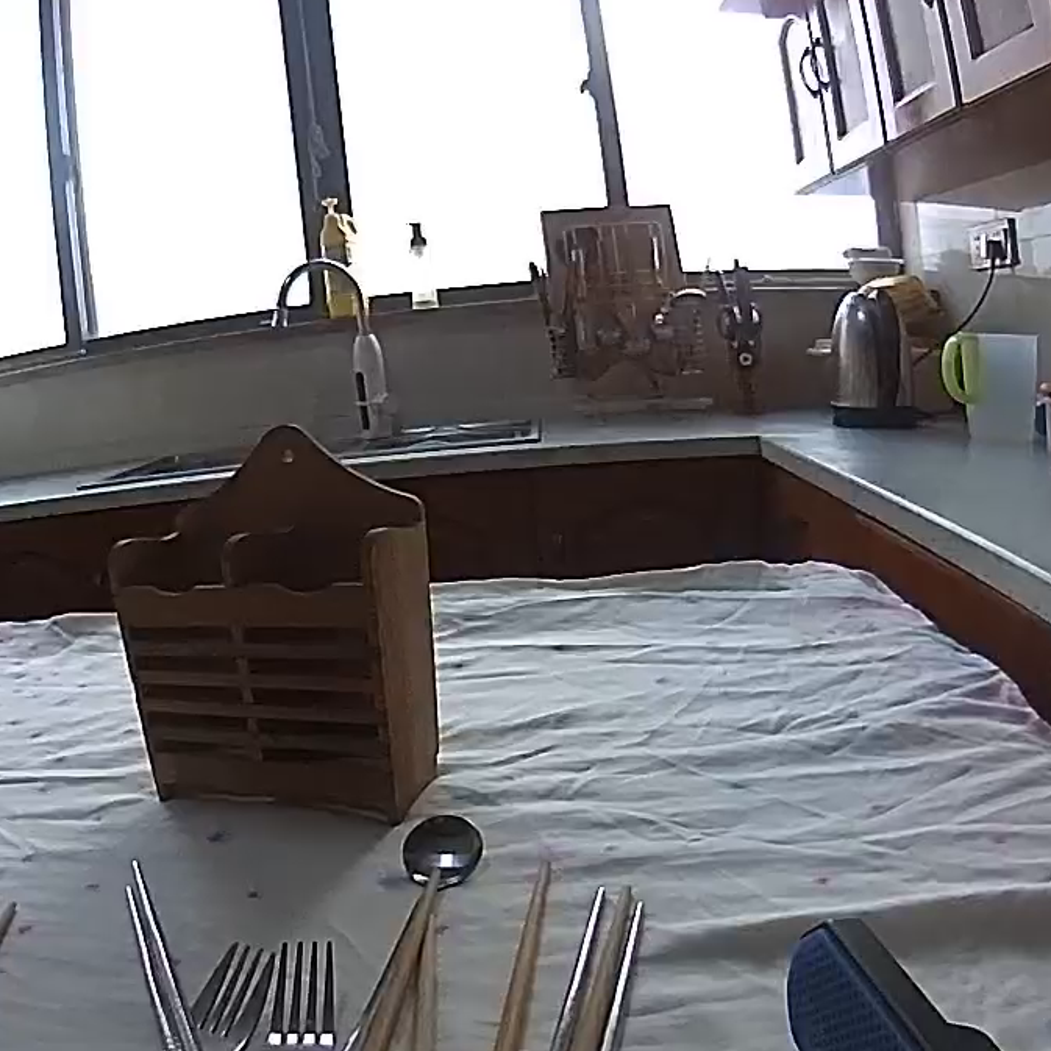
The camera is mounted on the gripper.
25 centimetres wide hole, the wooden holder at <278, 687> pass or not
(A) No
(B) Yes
(B)

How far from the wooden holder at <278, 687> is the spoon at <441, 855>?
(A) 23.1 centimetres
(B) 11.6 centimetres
(B)

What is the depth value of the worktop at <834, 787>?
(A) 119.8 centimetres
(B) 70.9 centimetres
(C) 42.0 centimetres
(C)

